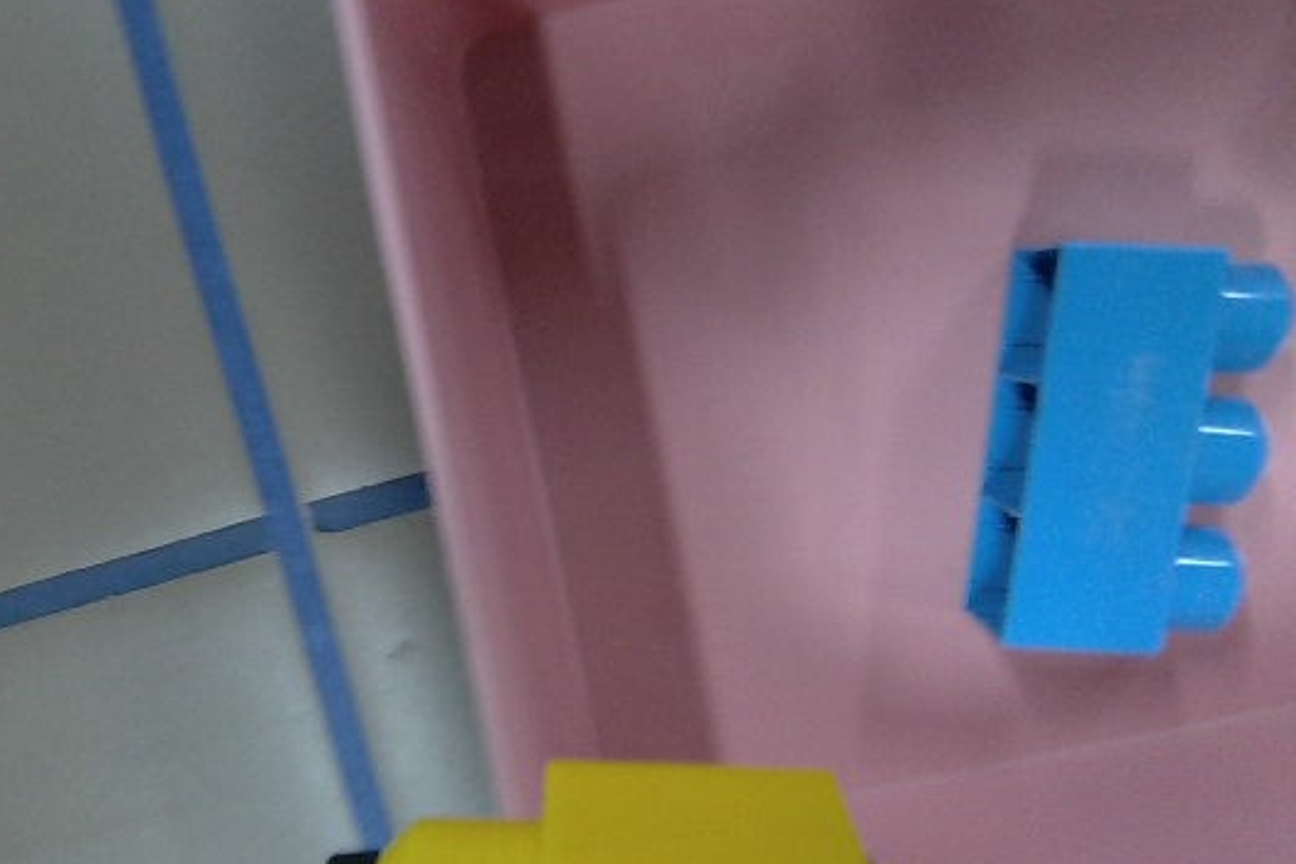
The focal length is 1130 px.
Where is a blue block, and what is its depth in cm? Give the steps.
Position in the image: (1109, 438)
Opposite edges: (1099, 649), (1158, 248)
Size in pixels = √((1158 - 1099)² + (649 - 248)²) = 405 px
True size ≈ 9.4 cm
Distance from the camera = focal length × true size / size in pixels = 1130 × 9.4 / 405 = 26.2 cm
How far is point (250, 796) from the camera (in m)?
0.333
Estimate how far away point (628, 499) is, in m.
0.308
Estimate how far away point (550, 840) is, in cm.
13.3
